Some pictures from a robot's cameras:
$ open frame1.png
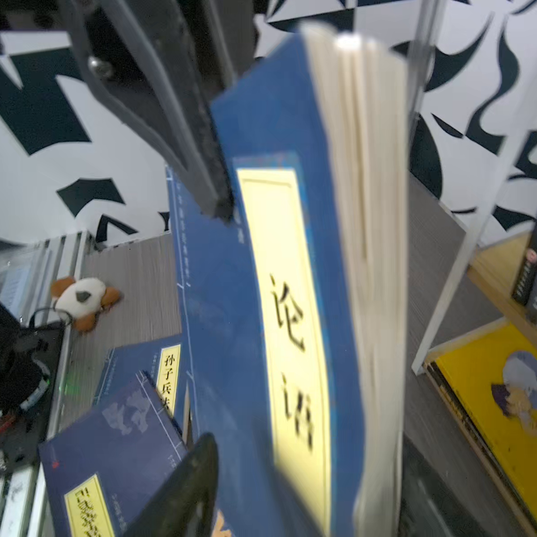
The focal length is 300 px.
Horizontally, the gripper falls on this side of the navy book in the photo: right
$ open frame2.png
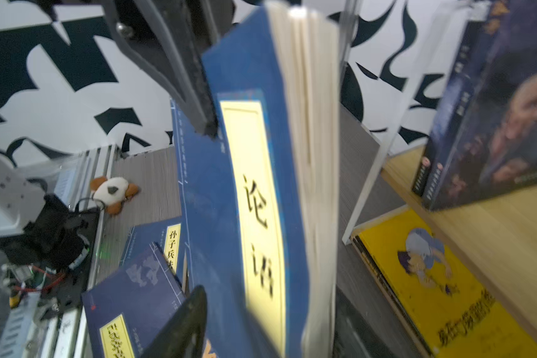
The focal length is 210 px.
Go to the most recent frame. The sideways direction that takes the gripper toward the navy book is left.
